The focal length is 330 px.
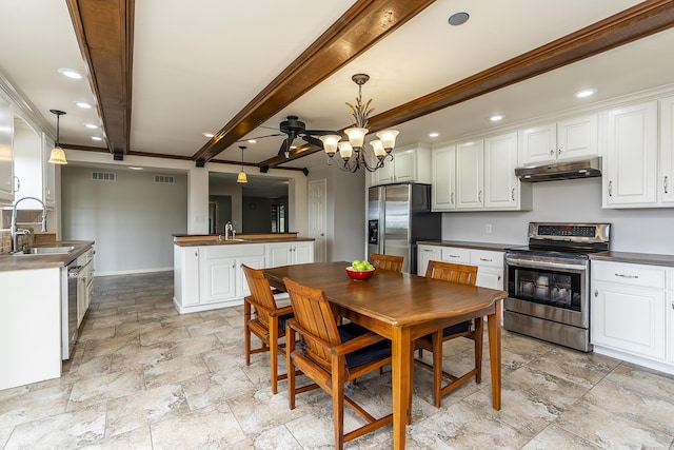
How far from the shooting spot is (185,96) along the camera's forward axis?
3.22 meters

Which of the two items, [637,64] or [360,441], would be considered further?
[637,64]

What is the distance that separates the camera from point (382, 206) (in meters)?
5.08

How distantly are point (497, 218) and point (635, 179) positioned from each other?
1572mm

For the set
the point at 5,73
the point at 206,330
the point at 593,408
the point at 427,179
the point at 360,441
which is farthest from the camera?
the point at 427,179

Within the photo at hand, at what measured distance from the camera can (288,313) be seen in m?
2.55

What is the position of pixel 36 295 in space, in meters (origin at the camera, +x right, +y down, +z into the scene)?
(-2.27, 0.53, 2.52)

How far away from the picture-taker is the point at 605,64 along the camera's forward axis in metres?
2.45

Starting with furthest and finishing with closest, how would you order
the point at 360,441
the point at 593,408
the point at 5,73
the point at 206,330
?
1. the point at 206,330
2. the point at 5,73
3. the point at 593,408
4. the point at 360,441

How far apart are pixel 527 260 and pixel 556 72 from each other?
1810 mm

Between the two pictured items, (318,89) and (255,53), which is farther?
(318,89)

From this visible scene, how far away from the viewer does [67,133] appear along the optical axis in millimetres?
4613

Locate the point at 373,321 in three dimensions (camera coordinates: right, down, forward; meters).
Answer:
(0.20, 0.53, 1.81)

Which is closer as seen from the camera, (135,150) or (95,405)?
(95,405)

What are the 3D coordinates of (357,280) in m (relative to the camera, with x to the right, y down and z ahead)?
(0.16, 0.42, 2.52)

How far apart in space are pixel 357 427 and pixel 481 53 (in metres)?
2.60

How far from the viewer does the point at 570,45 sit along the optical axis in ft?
7.02

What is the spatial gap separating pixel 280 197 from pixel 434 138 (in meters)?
9.51

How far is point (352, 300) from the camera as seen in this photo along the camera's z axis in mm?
1943

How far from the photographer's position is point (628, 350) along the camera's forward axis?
2.89 metres

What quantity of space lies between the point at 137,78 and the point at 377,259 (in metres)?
2.68

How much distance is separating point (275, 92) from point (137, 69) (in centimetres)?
107

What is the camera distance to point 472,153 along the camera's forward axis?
4.42m
